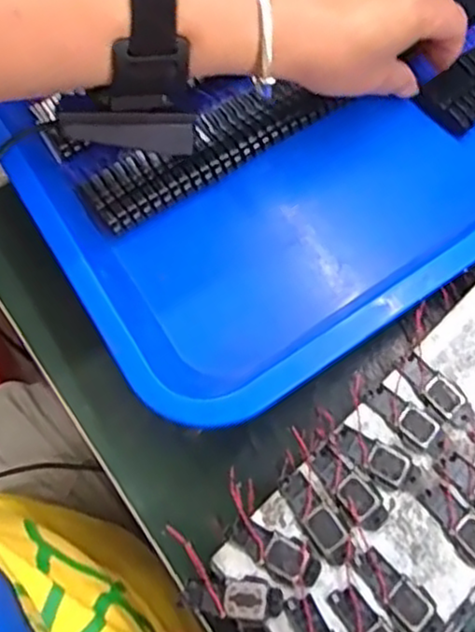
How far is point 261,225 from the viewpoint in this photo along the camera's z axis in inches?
15.06

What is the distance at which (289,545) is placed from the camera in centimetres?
28.7

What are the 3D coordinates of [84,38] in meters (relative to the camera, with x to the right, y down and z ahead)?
(-0.065, -0.118, 0.284)

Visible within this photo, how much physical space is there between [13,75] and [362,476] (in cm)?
22.5

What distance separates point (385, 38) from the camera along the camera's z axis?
12.29 inches

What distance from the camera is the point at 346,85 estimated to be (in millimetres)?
334

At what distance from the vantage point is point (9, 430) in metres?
0.551

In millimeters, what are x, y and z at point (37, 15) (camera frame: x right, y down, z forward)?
(-81, -122, 271)

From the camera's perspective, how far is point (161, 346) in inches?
13.80

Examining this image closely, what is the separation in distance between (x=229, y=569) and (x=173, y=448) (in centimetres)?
8.2

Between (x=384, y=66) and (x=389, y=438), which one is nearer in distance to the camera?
(x=389, y=438)

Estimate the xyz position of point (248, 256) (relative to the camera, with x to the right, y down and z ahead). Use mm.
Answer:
(7, -34, 378)

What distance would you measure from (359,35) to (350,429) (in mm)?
181

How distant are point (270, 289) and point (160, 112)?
0.360 ft

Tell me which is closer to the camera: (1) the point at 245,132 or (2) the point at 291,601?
(2) the point at 291,601

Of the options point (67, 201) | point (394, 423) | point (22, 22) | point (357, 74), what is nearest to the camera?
point (22, 22)

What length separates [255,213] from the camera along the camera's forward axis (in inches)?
15.11

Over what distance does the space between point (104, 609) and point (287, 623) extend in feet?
0.388

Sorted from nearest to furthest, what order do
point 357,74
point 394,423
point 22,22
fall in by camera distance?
point 22,22
point 394,423
point 357,74

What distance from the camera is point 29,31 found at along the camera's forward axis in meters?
0.275

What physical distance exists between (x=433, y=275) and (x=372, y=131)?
0.110 m

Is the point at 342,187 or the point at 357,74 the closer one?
the point at 357,74

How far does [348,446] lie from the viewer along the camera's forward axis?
298 mm
